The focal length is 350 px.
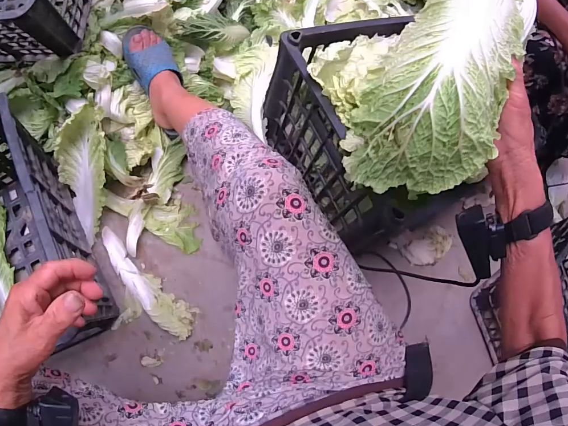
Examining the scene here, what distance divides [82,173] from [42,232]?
0.28 metres

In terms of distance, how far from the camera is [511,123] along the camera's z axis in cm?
27.1

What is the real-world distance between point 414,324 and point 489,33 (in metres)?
0.61

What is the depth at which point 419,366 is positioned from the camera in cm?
36.5

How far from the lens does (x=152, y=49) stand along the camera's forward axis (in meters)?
0.58

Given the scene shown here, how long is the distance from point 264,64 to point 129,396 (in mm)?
728

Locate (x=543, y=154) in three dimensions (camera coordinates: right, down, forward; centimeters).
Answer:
(69.5, -13.7, 73.6)

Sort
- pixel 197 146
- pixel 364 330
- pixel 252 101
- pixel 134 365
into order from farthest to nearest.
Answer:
pixel 252 101
pixel 134 365
pixel 197 146
pixel 364 330

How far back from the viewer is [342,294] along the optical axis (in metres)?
0.36

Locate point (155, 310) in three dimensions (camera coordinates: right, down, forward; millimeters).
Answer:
(-222, 176, 573)

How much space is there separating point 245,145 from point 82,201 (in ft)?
1.20

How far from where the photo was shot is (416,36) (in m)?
0.28

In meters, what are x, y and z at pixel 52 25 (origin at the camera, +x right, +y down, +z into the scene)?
(-0.371, -0.298, 0.414)

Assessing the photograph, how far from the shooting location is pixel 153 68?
1.890ft

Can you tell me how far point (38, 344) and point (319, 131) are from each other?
461mm

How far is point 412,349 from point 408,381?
0.05 m

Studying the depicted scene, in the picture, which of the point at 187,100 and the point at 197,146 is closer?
the point at 197,146

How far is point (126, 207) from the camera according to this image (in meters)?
0.61

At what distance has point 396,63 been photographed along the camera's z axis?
0.28m

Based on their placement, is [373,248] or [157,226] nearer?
[157,226]

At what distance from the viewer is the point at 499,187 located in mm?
301

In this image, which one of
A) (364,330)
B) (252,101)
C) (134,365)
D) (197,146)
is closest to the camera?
(364,330)

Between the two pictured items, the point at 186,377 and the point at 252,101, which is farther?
the point at 252,101
